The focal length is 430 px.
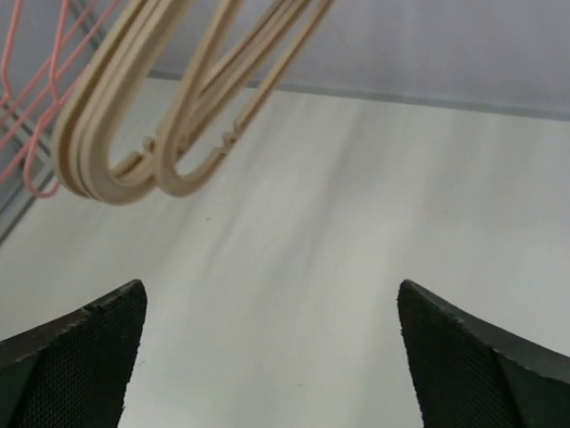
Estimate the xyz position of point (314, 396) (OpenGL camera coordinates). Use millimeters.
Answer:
(34, -206, -472)

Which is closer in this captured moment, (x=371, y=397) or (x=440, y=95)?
(x=371, y=397)

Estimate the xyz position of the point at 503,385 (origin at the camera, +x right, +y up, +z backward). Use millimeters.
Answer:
(42, -33, -80)

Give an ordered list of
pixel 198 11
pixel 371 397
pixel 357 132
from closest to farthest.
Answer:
pixel 371 397, pixel 357 132, pixel 198 11

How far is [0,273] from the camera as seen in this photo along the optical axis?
656mm

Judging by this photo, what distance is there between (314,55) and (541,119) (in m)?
0.374

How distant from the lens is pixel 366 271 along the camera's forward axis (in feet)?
1.809

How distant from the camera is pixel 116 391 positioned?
11.9cm

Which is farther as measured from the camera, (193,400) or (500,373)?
(193,400)

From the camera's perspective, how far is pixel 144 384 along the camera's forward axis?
1.685 feet

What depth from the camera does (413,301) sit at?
0.435 ft

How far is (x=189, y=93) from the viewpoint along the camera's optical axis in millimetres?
246

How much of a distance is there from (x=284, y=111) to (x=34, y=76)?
45.8 cm

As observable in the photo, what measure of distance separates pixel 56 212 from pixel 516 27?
0.759 m

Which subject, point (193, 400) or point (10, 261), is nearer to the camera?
point (193, 400)

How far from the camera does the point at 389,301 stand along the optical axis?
0.522m

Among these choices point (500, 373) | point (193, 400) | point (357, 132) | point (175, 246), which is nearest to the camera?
point (500, 373)

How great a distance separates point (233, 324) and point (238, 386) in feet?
0.258

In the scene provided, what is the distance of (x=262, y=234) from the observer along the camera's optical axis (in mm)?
615

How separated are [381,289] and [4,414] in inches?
19.58

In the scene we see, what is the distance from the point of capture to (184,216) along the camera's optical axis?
0.659 meters

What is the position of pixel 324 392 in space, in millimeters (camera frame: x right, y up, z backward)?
(45, -203, -473)
